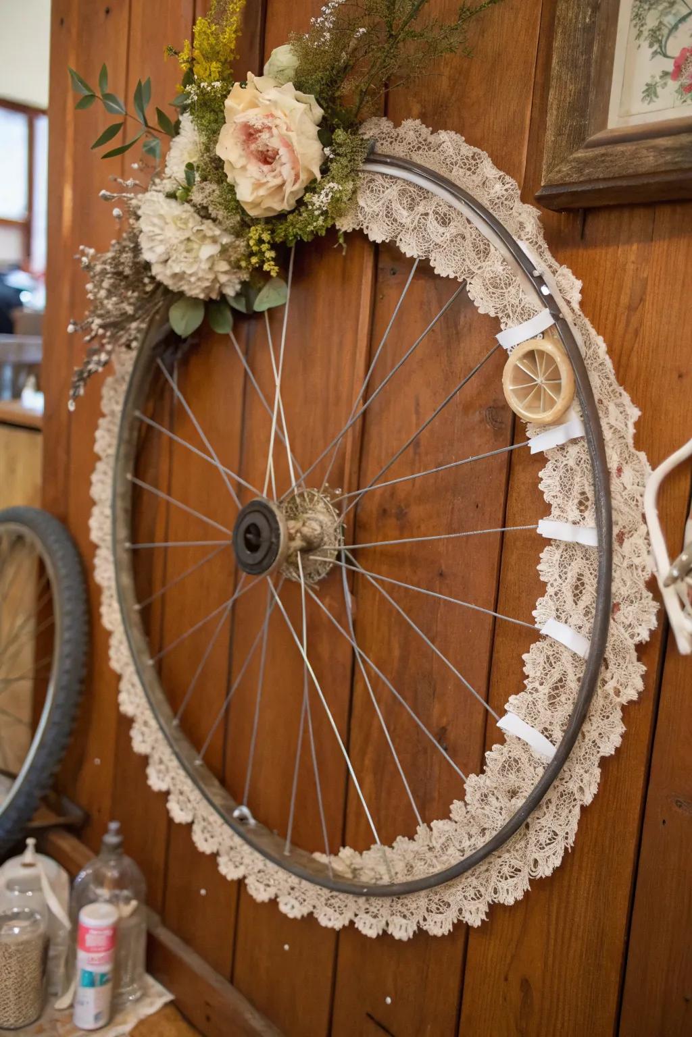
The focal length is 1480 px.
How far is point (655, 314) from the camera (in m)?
1.076
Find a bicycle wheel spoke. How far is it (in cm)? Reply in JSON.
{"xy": [312, 747], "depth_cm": 133.5}
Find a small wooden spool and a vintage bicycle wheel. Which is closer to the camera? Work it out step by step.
Small wooden spool: at (538, 382), depth ≈ 110.5 cm
Vintage bicycle wheel: at (339, 564), depth ≈ 127.6 cm
Comparison: 110.5 < 127.6
Answer: small wooden spool
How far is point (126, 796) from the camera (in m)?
1.592
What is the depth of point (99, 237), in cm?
158.9
